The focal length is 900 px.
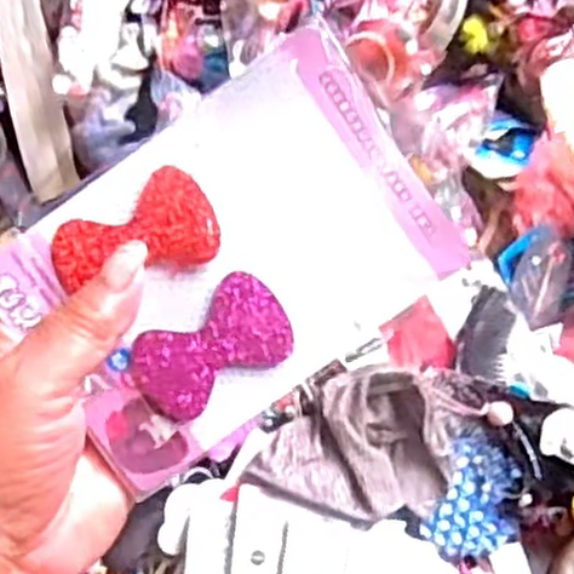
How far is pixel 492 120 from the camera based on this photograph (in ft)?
2.755

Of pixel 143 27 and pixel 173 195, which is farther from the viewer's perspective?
pixel 143 27

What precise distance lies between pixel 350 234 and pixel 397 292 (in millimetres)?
25

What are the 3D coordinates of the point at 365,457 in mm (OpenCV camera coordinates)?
(64, 141, 734)

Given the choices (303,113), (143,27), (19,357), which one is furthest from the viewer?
(143,27)

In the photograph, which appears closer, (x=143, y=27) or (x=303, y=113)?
(x=303, y=113)

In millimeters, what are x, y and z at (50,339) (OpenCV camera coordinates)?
(-73, 16, 276)

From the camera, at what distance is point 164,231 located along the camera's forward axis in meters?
0.301

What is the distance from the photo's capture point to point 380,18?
33.27 inches

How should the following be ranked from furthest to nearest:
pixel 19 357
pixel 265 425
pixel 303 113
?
pixel 265 425 → pixel 303 113 → pixel 19 357

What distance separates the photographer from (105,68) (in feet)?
2.923

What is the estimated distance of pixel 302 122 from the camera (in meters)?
0.303

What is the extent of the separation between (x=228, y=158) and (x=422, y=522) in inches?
20.98

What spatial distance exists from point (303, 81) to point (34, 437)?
0.142 m

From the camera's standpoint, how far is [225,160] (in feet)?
0.988

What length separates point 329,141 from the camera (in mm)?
304

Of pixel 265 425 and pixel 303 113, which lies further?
pixel 265 425

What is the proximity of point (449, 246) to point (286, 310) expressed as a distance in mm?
59

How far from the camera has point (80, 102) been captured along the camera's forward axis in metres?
0.899

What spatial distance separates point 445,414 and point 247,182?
519 millimetres

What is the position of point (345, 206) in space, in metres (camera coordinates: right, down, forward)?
(0.020, -0.026, 0.305)

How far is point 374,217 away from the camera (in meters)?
0.305

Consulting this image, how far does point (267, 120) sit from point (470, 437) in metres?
0.528
